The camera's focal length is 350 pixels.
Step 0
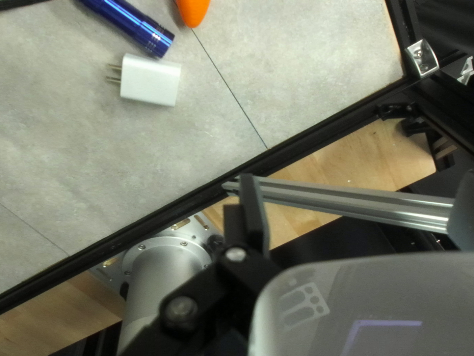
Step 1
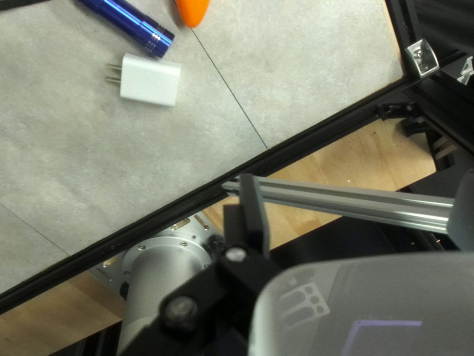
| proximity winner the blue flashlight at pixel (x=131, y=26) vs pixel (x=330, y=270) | pixel (x=330, y=270) |
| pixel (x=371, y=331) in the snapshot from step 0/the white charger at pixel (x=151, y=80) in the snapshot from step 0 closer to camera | pixel (x=371, y=331) in the snapshot from step 0 |
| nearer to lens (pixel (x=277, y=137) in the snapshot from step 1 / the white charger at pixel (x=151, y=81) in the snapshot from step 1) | white charger at pixel (x=151, y=81) in the snapshot from step 1 |
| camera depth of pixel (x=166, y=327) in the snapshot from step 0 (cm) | 9 |
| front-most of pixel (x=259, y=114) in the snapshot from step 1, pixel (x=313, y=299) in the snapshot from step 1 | pixel (x=313, y=299) in the snapshot from step 1 |
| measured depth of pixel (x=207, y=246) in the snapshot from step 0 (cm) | 49 |
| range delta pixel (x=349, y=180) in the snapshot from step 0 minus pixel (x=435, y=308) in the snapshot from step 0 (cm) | 37 |
